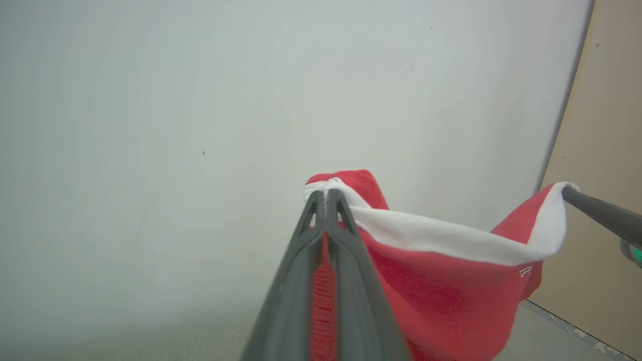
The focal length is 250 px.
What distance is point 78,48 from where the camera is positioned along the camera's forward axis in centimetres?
30.6

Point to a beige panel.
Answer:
[610, 134]

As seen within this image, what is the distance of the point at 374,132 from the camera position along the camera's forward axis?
54.3cm

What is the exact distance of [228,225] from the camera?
0.49 m

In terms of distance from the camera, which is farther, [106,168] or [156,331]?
[106,168]

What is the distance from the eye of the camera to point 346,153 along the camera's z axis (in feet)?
1.75

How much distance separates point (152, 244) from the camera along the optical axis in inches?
16.98

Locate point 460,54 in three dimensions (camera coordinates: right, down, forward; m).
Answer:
(0.343, -0.339, 0.593)

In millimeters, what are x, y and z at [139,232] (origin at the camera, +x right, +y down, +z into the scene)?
(-323, 73, 416)

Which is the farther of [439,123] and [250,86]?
[439,123]

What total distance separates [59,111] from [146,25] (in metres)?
0.18

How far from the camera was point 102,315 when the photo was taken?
1.356 ft

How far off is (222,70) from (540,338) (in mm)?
730

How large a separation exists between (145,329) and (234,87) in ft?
1.33

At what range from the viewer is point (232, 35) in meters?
0.39

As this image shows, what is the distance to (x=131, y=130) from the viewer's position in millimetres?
378

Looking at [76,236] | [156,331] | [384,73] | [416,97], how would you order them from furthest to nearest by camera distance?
[416,97], [384,73], [76,236], [156,331]

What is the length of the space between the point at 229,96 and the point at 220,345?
395mm
